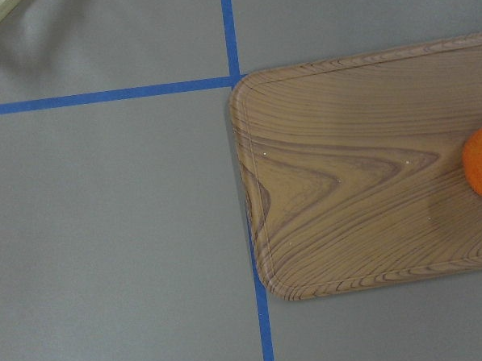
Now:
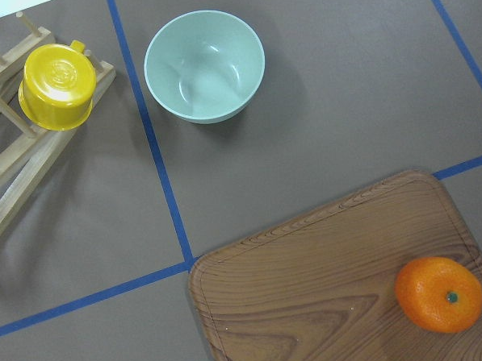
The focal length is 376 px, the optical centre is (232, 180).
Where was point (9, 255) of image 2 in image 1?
[28, 26]
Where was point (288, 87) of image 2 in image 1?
out of view
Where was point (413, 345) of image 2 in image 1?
[462, 213]
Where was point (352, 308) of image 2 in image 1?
[407, 162]
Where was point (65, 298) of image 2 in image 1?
[88, 88]
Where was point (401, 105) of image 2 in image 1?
out of view
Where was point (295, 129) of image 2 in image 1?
out of view
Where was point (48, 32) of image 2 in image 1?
out of view
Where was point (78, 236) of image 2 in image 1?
[112, 21]
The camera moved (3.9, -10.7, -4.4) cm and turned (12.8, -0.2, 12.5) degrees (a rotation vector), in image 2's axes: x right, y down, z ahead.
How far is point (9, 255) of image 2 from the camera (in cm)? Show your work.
Same point in image 1: (28, 26)
Lens distortion: small
Without the rotation = (28, 26) rotated by (-12.8, 0.2, -12.5) degrees = (22, 161)
Shift in y = 161 - 255 = -94 px
Pixels from centre = 161 - 180 = -19 px
Depth = (focal length · move down - pixels from centre · move ahead) / shift = (376 · (-10.7) - (-19) · (-4.4)) / (-94) = (-4023.2 - 83.6) / (-94) = -4106.8 / (-94) = 43.7 cm
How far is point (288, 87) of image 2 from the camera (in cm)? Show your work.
Same point in image 1: out of view, so can't triangulate
Estimated depth ≈ 46.6 cm
